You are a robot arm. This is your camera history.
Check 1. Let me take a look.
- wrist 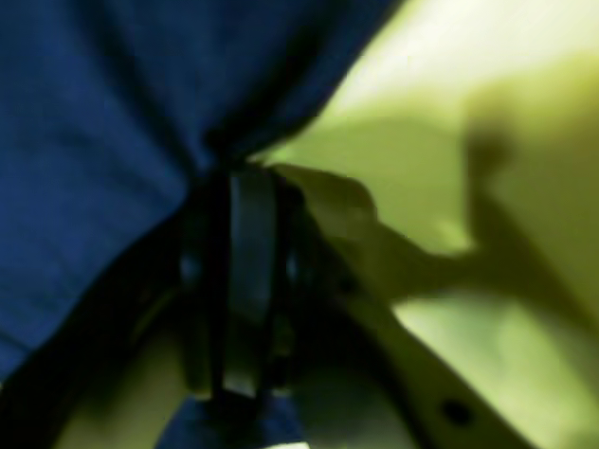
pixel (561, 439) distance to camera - 115 mm
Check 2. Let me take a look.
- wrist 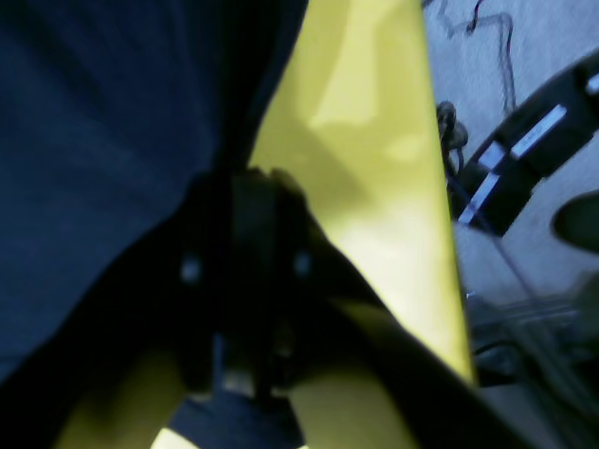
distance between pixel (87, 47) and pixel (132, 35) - 16 mm
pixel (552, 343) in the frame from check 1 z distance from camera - 110 mm
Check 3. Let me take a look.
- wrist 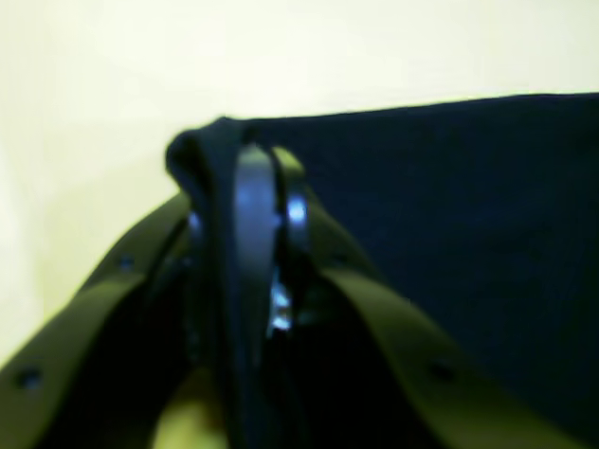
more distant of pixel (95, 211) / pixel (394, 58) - pixel (394, 58)
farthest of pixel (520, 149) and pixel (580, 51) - pixel (580, 51)
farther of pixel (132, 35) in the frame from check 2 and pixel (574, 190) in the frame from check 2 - pixel (574, 190) in the frame from check 2
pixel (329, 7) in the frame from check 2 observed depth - 169 mm
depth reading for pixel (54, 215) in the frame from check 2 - 185 mm
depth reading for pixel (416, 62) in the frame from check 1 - 101 mm
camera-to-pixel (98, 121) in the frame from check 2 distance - 171 mm
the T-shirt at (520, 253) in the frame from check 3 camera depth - 224 mm
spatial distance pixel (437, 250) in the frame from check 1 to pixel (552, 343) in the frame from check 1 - 29 mm
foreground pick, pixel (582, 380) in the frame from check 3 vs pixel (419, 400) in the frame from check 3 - pixel (419, 400) in the frame from check 3
